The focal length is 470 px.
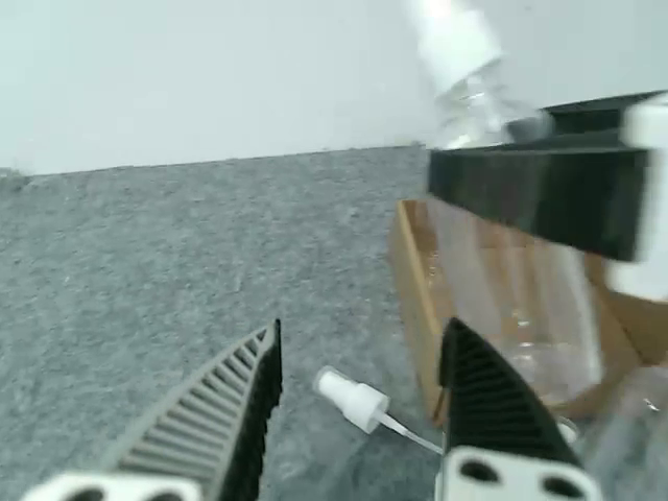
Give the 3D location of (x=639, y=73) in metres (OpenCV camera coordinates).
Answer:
(0.365, -0.216, 0.562)

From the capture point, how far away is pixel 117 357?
0.34 metres

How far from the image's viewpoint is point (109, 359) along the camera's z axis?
33.7 centimetres

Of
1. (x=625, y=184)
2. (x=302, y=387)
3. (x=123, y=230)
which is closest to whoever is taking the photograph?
(x=625, y=184)

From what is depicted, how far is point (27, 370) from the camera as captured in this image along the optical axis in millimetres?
325

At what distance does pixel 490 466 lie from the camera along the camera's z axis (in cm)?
7.4

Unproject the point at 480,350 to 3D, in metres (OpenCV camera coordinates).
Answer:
(0.035, 0.022, 0.111)

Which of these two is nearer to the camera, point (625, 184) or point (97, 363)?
point (625, 184)

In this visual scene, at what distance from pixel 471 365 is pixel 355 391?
18.8 centimetres

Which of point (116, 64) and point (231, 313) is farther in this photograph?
point (116, 64)

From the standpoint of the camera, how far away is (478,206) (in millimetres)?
125

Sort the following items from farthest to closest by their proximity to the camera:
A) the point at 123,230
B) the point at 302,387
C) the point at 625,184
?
the point at 123,230 → the point at 302,387 → the point at 625,184

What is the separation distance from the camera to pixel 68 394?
314 mm

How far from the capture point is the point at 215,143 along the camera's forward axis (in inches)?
22.70

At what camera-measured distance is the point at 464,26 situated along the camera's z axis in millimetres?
153

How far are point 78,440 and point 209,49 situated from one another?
40.1 cm

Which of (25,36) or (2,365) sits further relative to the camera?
(25,36)

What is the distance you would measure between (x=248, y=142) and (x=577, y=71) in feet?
1.31

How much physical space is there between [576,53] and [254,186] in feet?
1.30

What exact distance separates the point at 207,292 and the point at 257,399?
29.9 centimetres

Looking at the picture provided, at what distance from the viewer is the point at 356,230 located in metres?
0.44

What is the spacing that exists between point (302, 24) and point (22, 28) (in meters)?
0.28

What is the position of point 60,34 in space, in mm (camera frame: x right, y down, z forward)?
(-281, -225, 483)
